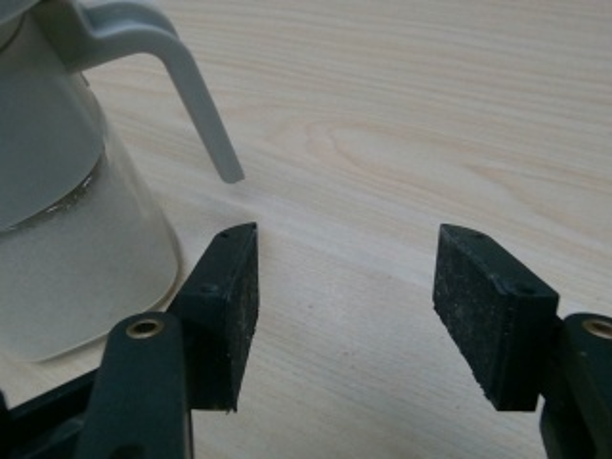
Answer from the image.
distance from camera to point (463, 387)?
0.136 metres
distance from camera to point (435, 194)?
0.185 metres
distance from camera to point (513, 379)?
0.071 metres
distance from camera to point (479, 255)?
0.082 metres
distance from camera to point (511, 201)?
0.178 metres
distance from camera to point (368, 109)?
0.223 metres
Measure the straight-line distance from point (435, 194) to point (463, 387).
0.084 metres
